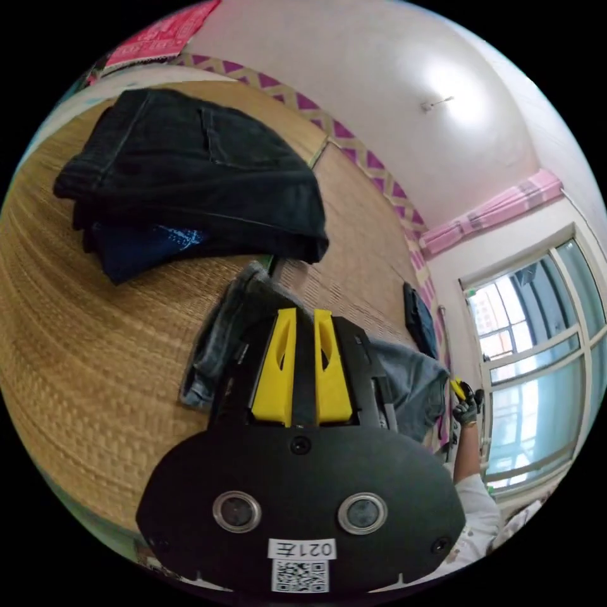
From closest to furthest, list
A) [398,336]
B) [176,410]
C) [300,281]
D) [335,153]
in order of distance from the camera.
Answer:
[176,410] < [300,281] < [398,336] < [335,153]

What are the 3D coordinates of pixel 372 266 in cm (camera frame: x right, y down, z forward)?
(24.1, -15.8, 62.3)

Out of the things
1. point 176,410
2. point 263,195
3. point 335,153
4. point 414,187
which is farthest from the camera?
point 414,187

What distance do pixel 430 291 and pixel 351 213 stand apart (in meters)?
1.196

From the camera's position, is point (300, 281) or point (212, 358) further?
point (300, 281)

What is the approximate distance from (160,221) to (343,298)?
15.47 inches

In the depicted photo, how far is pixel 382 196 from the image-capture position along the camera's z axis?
1432mm

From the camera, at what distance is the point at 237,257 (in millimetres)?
273

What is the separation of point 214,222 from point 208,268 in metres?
0.074

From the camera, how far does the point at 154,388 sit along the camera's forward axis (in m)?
0.147

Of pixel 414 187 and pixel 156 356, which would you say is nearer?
pixel 156 356

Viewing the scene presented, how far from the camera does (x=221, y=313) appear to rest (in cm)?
21.9

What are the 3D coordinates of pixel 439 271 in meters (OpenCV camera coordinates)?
(1.444, -0.409, 1.599)

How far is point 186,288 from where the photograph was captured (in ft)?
0.683

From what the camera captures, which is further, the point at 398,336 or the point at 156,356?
the point at 398,336

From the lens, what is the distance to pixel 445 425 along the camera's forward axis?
0.815 metres

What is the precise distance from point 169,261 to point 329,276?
1.093 ft

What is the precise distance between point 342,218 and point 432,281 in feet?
5.225

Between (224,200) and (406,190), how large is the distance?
207.1cm

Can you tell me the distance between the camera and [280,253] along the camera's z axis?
31.3 centimetres

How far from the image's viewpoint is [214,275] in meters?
0.240

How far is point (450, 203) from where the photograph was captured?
1376 millimetres

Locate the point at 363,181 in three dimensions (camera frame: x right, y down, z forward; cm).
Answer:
(44.6, -101.1, 115.9)
